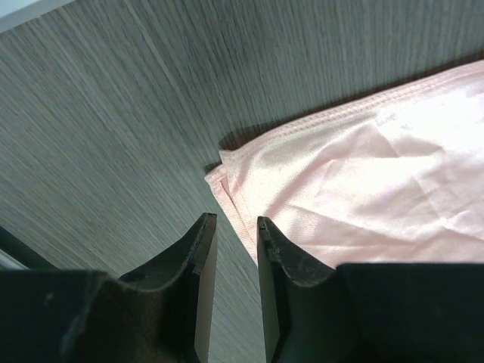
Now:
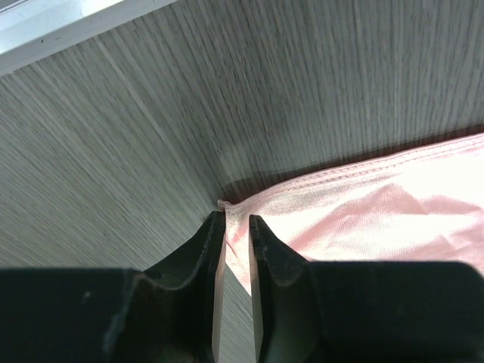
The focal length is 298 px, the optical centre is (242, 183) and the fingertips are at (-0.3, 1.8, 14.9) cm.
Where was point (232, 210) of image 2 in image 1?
[232, 156]
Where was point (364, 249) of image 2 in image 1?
[349, 197]
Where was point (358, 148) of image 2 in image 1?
[338, 90]
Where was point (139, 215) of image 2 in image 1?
[146, 165]
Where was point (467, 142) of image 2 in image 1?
[424, 84]
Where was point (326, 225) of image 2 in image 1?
[314, 170]
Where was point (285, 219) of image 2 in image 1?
[278, 165]
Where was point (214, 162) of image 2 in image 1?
[216, 106]
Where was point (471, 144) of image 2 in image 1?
[427, 85]
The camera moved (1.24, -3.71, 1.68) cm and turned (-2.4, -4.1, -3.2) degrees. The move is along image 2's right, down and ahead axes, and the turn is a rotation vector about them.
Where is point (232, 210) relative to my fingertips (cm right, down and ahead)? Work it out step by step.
Match in image 1: (232, 156)
Lens distortion: small
Without the rotation = (232, 156) rotated by (2.4, 4.1, 3.2) degrees = (255, 143)
Parallax in y = 143 - 210 = -67 px
Pixels from centre = 143 - 183 = -40 px
Depth = (focal length × move down - pixels from centre × move ahead) / parallax = (298 × (-3.71) - (-40) × 1.68) / (-67) = (-1105.58 - (-67.2)) / (-67) = -1038.38 / (-67) = 15.5 cm
Right of the camera = (x - centre x) × depth / focal length = (232 - 242) × 15.5 / 298 = -0.5 cm
Down from the camera = (y - centre y) × depth / focal length = (210 - 183) × 15.5 / 298 = 1.4 cm
Offset = (right, down, depth) - fingertips = (-0.5, 1.4, 15.5) - (-0.3, 1.8, 14.9) = (-0.2, -0.4, 0.6) cm
Between the fingers? maybe
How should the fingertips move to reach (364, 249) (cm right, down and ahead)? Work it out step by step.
Match in image 1: (349, 197)
Lens distortion: small
Without the rotation = (349, 197) rotated by (2.4, 4.1, 3.2) degrees = (373, 191)
Parallax in y = 191 - 249 = -58 px
Pixels from centre = 191 - 183 = 8 px
Depth = (focal length × move down - pixels from centre × move ahead) / parallax = (298 × (-3.71) - 8 × 1.68) / (-58) = (-1105.58 - 13.44) / (-58) = -1119.02 / (-58) = 19.3 cm
Right of the camera ≈ 8.0 cm
Down from the camera ≈ 4.4 cm
Offset = (right, down, depth) - fingertips = (8.0, 4.4, 19.3) - (-0.3, 1.8, 14.9) = (8.3, 2.6, 4.4) cm
Between the fingers? no
